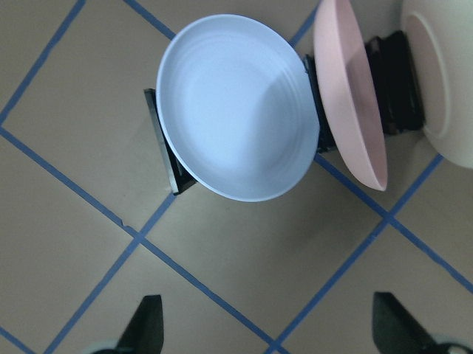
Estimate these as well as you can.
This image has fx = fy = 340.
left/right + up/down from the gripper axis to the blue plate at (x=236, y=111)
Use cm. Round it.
Move 2 centimeters to the left and 11 centimeters up.

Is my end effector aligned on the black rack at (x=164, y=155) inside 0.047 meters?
no

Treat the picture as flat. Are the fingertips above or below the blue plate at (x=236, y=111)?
The fingertips appear below the blue plate at (x=236, y=111) in the picture.

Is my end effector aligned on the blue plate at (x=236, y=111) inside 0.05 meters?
no

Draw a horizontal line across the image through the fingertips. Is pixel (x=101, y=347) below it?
Yes.

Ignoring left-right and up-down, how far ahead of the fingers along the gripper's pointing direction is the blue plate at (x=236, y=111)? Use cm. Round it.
25 centimeters in the pointing direction.

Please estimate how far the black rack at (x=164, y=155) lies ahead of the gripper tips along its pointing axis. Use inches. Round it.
9 inches along the approach axis.

